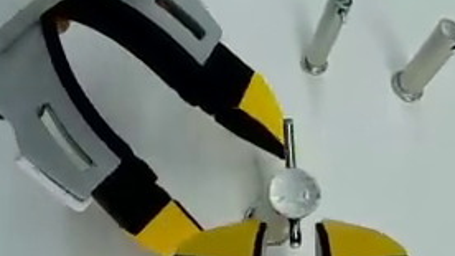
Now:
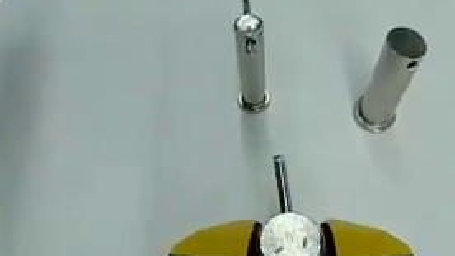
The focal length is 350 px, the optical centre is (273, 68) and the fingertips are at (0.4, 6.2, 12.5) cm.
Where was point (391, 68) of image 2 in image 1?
[435, 48]
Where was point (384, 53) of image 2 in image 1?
[433, 35]
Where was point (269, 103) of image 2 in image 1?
[327, 67]
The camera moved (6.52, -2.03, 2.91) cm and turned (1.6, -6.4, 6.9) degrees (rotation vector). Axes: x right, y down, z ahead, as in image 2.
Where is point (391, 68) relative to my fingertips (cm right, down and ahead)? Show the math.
Match in image 1: (435, 48)
Lens distortion: too large to triangulate
Depth ≈ 15.9 cm
Right of the camera ≈ 5.6 cm
Down from the camera ≈ 0.0 cm
Offset = (right, down, depth) - fingertips = (5.6, 0.0, 15.9) - (0.4, 6.2, 12.5) = (5.2, -6.2, 3.4) cm
Is that point where the fingertips would close? no
